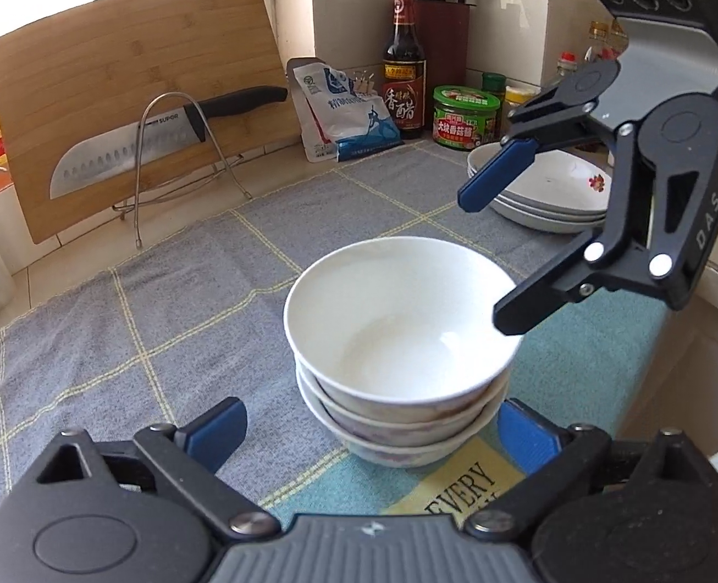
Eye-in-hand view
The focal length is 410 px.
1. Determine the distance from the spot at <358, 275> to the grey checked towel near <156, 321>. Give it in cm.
19.5 cm
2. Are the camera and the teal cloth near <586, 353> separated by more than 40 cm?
No
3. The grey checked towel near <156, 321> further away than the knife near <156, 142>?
No
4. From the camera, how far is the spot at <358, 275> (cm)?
22.8 cm
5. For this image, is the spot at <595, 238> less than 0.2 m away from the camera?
Yes
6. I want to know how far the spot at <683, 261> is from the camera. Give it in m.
0.090 m
